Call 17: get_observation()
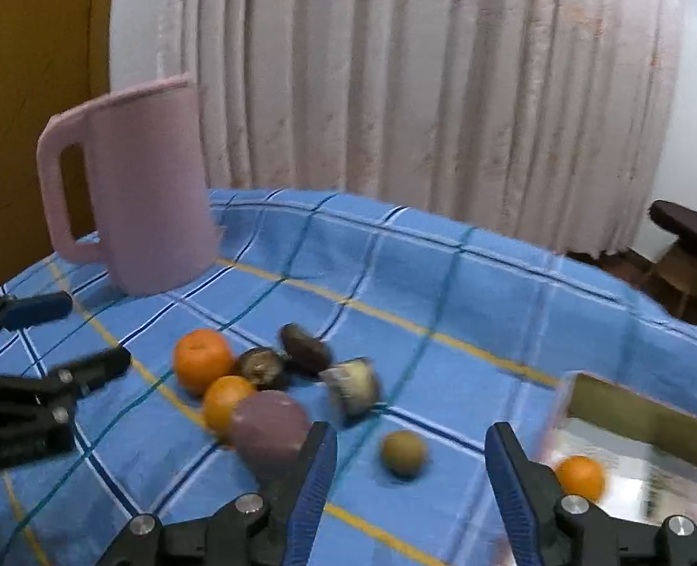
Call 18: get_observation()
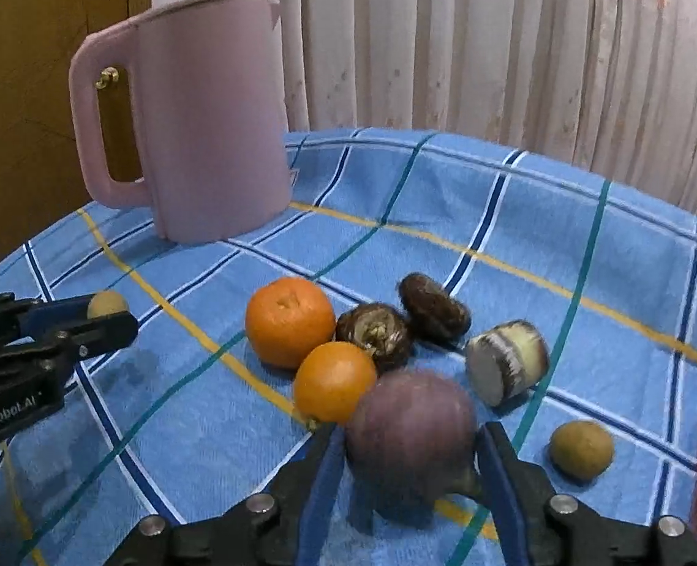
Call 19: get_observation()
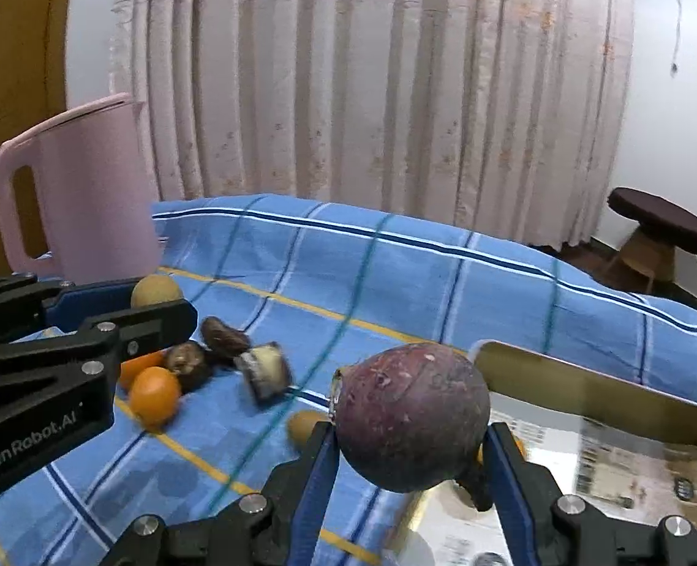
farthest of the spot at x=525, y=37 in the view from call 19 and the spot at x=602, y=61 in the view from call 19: The spot at x=602, y=61 in the view from call 19
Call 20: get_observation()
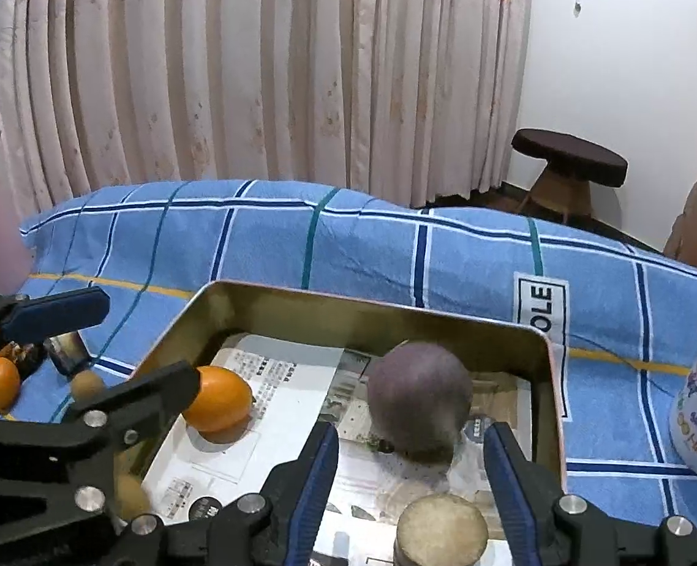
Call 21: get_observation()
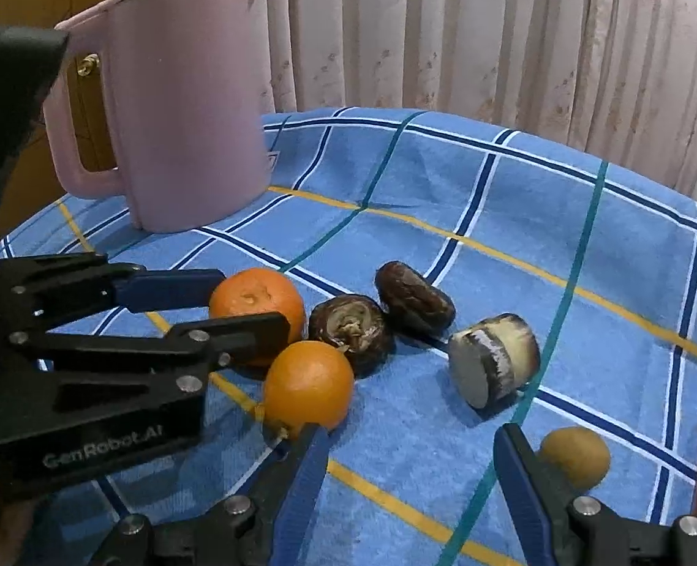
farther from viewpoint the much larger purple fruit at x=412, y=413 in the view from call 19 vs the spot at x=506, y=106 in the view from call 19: The spot at x=506, y=106 in the view from call 19
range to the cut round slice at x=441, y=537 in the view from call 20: 10.5 centimetres
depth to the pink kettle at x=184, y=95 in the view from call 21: 23.1 centimetres
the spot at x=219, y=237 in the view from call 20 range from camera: 28.2 centimetres
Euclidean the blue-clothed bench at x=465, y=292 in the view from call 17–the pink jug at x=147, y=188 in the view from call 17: 30.5 centimetres
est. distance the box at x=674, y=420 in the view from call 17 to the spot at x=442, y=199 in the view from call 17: 118.9 centimetres
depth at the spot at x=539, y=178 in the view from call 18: 24.3 centimetres
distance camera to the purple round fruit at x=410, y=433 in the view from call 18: 10.4 centimetres
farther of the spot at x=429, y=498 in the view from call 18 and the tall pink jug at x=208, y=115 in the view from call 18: The tall pink jug at x=208, y=115 in the view from call 18
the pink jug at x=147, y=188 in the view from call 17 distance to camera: 31.5 centimetres
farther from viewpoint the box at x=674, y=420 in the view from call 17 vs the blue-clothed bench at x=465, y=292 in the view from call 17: The blue-clothed bench
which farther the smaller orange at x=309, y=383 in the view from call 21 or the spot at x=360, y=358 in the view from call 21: The spot at x=360, y=358 in the view from call 21
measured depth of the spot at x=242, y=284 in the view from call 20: 21.4 centimetres
